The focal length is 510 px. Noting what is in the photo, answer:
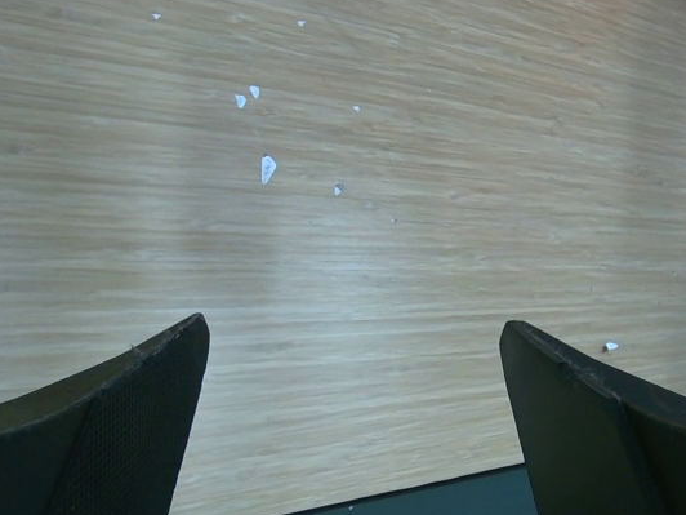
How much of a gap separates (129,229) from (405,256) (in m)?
0.174

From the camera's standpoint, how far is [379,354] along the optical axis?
349 millimetres

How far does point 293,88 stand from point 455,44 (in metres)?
0.125

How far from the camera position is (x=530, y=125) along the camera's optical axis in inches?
15.04

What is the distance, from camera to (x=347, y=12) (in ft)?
1.037

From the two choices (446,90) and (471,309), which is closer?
(446,90)

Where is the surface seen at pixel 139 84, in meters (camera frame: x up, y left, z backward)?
(0.092, 0.108, -0.275)

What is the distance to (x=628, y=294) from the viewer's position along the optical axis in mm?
446

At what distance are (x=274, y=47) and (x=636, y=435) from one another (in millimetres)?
285

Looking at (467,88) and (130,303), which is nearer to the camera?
(130,303)

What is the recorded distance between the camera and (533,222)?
0.392 metres

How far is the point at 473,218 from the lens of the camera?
36.9 centimetres

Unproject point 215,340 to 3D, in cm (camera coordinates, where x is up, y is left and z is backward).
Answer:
(-4.9, 7.5, -30.3)

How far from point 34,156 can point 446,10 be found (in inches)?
10.56

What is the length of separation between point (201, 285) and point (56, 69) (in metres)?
0.132

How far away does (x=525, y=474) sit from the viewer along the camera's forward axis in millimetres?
411

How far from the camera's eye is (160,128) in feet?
0.921

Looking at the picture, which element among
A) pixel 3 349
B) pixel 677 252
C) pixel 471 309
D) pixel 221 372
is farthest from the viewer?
pixel 677 252

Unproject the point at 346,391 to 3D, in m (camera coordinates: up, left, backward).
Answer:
(-0.091, -0.002, -0.341)

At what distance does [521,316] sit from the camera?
1.302 ft

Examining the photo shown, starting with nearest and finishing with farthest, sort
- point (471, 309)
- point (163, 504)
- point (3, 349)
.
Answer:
1. point (163, 504)
2. point (3, 349)
3. point (471, 309)

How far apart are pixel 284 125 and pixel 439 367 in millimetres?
202

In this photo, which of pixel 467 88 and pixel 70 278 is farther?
pixel 467 88
